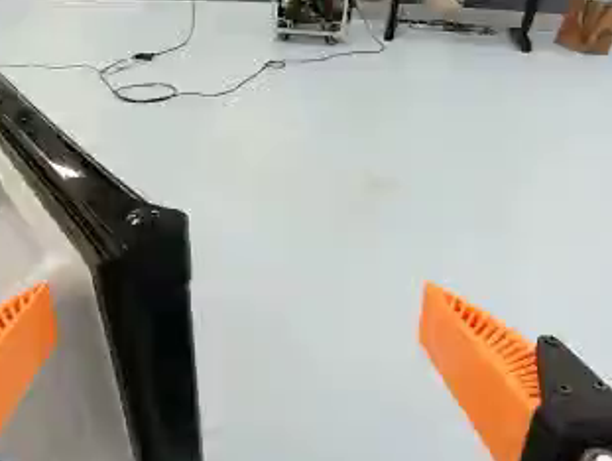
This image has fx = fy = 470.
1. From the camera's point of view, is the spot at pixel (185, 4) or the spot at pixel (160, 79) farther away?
The spot at pixel (185, 4)
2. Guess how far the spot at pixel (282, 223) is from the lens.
1.52 meters
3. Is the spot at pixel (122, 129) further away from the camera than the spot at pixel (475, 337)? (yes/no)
Yes
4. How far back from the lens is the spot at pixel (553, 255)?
1.56 meters
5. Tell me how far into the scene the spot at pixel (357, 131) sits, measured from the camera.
2.12 meters
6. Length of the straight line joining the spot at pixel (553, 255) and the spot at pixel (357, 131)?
0.92 meters
